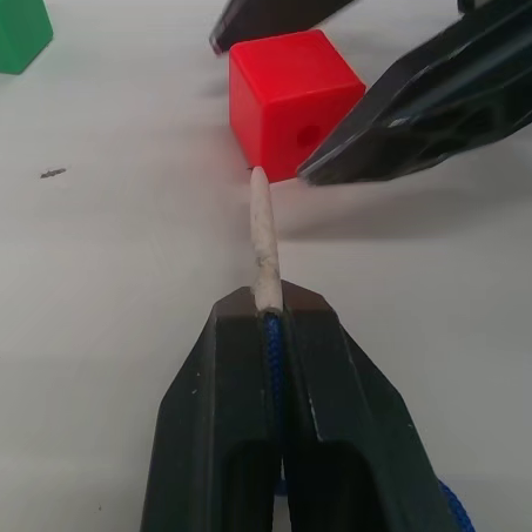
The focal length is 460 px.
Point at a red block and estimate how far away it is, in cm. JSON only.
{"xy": [294, 87], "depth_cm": 11.8}
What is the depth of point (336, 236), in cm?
12.5
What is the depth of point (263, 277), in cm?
9.4
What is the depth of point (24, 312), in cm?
11.4
